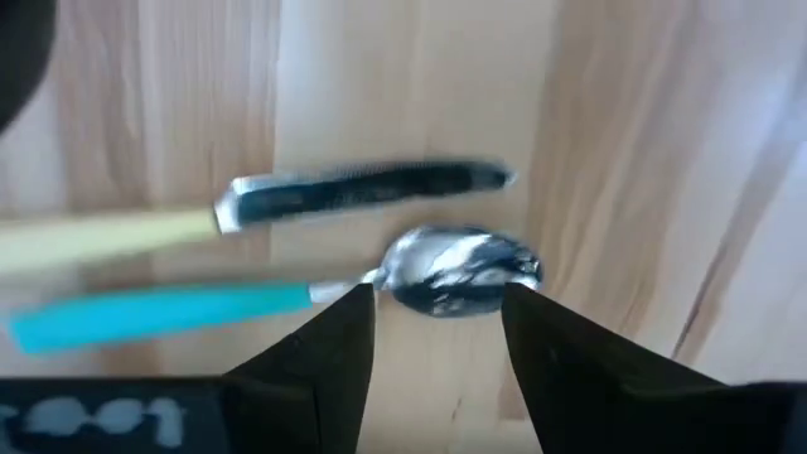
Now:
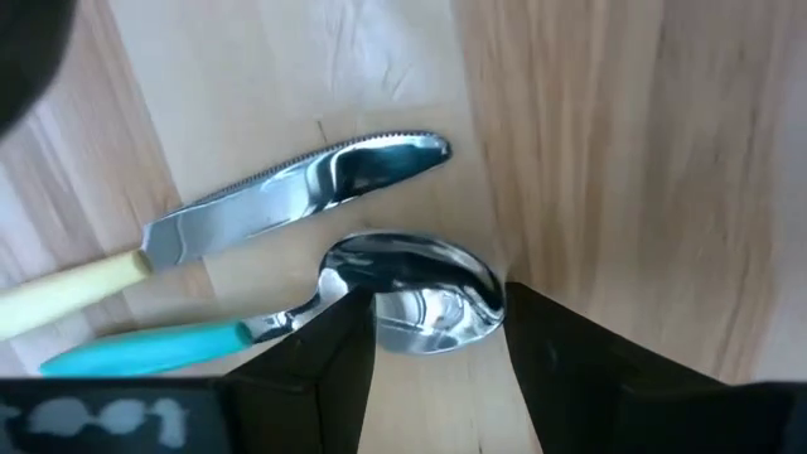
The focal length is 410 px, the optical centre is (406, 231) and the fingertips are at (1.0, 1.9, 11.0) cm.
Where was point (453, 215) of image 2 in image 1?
[498, 220]
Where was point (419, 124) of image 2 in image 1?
[496, 155]
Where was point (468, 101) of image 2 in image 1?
[532, 149]
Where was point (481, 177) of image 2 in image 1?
[524, 200]
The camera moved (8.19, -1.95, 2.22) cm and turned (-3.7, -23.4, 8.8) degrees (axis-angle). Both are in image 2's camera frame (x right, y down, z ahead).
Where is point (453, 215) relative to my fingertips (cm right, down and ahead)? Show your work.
Same point in image 1: (498, 220)
Lens distortion: small
Corrected for the turn = (498, 220) rotated by (3.7, 23.4, -8.8) degrees = (699, 156)
Parallax in x = 699 - 453 = 246 px
Pixels from centre = 699 - 406 = 293 px
Depth = (focal length * move right - pixels from centre * move ahead) / parallax = (410 * 8.19 - 293 * 2.22) / 246 = (3357.9 - 650.46) / 246 = 2707.44 / 246 = 11.0 cm
Right of the camera = (x - centre x) * depth / focal length = (453 - 406) * 11.0 / 410 = 1.3 cm
Down from the camera = (y - centre y) * depth / focal length = (215 - 231) * 11.0 / 410 = -0.4 cm
Offset = (right, down, depth) - fingertips = (1.3, -0.4, 11.0) - (1.0, 1.9, 11.0) = (0.3, -2.3, 0.0) cm
Is that point where the fingertips would close? no
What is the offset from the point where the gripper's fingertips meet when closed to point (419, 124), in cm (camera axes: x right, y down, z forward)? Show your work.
Same point in image 1: (496, 155)
Lens distortion: small
Corrected for the turn = (496, 155) rotated by (3.7, 23.4, -8.8) degrees = (685, 78)
Parallax in x = 685 - 419 = 266 px
Pixels from centre = 685 - 406 = 279 px
Depth = (focal length * move right - pixels from centre * move ahead) / parallax = (410 * 8.19 - 279 * 2.22) / 266 = (3357.9 - 619.38) / 266 = 2738.52 / 266 = 10.3 cm
Right of the camera = (x - centre x) * depth / focal length = (419 - 406) * 10.3 / 410 = 0.3 cm
Down from the camera = (y - centre y) * depth / focal length = (124 - 231) * 10.3 / 410 = -2.7 cm
Offset = (right, down, depth) - fingertips = (0.3, -2.7, 10.3) - (1.0, 1.9, 11.0) = (-0.7, -4.6, -0.7) cm
Is that point where the fingertips would close? no
